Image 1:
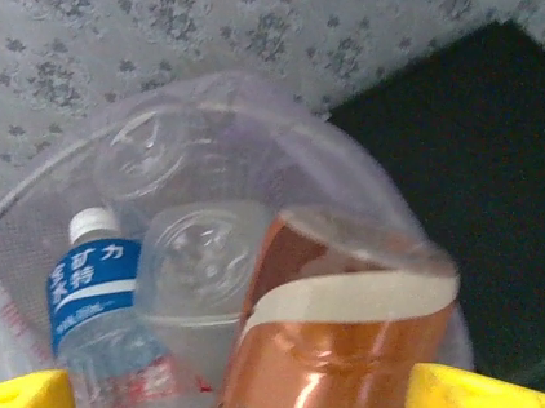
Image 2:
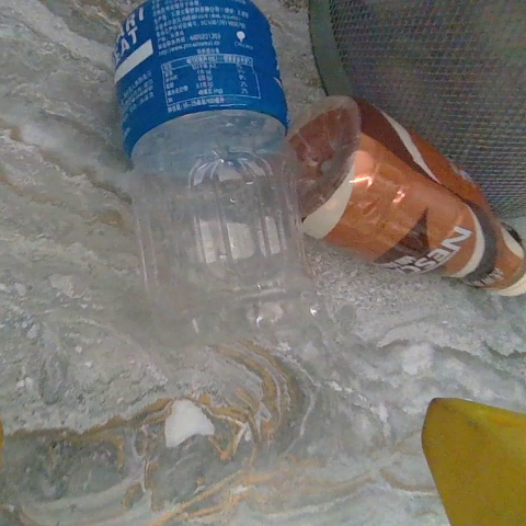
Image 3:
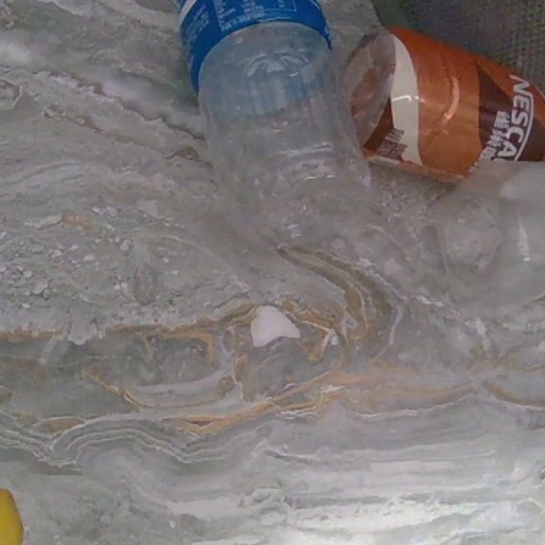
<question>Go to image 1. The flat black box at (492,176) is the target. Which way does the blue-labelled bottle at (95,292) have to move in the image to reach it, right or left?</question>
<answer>right</answer>
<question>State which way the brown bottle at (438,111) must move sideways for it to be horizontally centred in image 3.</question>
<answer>left</answer>
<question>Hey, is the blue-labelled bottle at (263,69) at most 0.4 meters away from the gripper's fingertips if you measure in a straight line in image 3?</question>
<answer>Yes.</answer>
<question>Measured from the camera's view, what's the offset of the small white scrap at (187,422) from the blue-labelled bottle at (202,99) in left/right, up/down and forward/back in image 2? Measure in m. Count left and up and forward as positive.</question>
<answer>[+0.006, -0.119, +0.039]</answer>
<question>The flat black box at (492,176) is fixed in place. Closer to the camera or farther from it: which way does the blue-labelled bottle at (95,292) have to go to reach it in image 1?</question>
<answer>farther</answer>
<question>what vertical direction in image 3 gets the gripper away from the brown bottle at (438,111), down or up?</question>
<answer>down</answer>
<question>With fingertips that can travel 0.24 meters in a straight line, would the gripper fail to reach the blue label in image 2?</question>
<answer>No.</answer>
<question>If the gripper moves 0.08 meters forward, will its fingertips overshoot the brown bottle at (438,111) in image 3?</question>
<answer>No.</answer>
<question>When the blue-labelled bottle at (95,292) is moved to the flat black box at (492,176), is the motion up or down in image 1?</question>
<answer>up</answer>
